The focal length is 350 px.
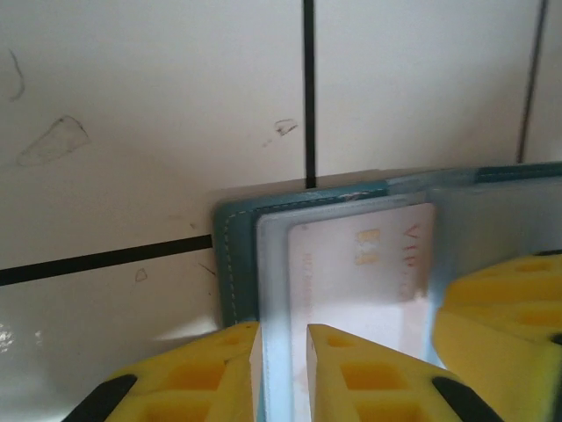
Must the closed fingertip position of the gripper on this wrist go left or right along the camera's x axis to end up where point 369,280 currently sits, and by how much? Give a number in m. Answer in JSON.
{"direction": "right", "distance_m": 0.028}

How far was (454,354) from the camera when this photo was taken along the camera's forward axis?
0.335ft

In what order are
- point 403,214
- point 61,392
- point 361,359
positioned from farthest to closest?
point 403,214 > point 61,392 > point 361,359

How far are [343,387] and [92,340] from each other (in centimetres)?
6.8

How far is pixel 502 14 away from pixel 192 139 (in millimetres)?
118

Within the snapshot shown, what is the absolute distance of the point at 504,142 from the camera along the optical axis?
13.8 centimetres

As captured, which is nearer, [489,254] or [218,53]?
[218,53]

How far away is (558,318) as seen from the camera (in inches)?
3.43

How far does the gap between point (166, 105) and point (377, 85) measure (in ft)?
0.21

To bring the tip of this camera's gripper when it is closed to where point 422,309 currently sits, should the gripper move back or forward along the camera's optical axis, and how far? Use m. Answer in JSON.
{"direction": "forward", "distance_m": 0.034}

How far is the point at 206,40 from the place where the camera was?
8.5 cm

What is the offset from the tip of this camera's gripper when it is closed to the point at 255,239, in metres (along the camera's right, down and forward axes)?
(-0.008, -0.027, 0.004)

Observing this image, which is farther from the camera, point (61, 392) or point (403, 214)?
point (403, 214)

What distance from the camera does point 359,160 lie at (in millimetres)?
112

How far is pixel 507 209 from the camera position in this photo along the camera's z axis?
13.1 centimetres

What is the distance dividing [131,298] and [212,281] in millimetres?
22

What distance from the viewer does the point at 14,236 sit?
79mm

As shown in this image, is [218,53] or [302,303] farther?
[302,303]

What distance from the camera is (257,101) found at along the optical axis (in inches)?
3.70

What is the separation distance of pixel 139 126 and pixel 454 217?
4.17 inches

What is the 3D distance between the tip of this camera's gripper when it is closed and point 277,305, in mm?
12

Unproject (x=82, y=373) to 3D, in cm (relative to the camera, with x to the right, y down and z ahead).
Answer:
(-5.3, 4.3, 9.2)

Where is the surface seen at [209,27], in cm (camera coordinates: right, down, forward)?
(-1.7, -4.5, 8.5)

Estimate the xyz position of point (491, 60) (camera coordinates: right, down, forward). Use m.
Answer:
(0.077, -0.055, 0.125)

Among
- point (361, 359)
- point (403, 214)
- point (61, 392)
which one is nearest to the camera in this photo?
point (361, 359)

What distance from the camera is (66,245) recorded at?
8.3 centimetres
